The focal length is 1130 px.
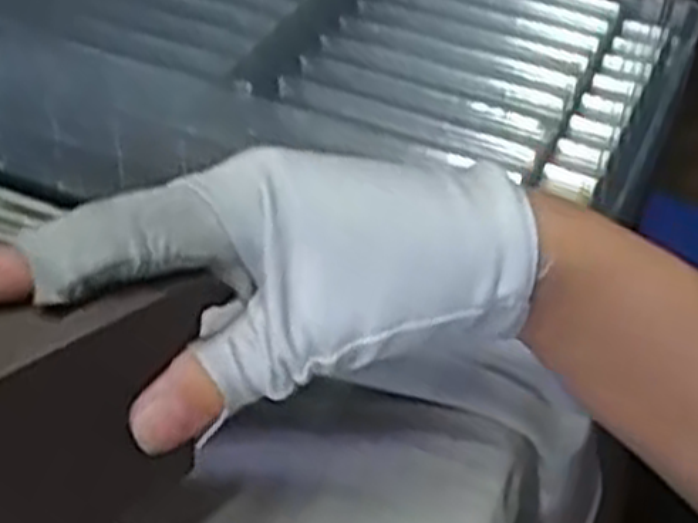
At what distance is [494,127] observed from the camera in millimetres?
416

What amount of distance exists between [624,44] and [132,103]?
0.21 meters

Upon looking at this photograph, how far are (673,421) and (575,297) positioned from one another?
0.182ft

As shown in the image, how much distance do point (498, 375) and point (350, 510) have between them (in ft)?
0.25

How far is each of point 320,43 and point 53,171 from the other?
0.12 meters

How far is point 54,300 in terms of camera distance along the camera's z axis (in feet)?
0.88

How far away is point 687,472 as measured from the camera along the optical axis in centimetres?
34.3

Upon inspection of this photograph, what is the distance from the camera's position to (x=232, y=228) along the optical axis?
29.0cm

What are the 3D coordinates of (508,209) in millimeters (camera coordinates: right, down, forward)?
(44, -14, 310)

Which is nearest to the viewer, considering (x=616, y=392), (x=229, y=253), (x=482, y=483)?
(x=229, y=253)

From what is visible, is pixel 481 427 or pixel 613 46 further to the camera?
pixel 613 46

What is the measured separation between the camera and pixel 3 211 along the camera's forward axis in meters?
0.47

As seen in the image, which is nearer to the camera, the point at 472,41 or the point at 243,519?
the point at 243,519

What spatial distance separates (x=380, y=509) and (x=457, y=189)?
11.3cm

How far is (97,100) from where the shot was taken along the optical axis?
430mm

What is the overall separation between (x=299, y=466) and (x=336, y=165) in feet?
0.36

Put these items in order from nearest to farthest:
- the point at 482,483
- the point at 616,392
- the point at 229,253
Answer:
the point at 229,253
the point at 616,392
the point at 482,483

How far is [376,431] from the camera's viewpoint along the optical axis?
14.79 inches

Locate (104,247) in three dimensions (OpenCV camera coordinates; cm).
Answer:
(-5.8, -0.3, 27.4)

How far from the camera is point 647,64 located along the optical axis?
1.549 ft

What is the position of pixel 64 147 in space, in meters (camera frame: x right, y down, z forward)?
(-0.109, -0.044, 0.451)

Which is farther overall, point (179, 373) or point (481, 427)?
point (481, 427)

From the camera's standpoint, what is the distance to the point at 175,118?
420 millimetres
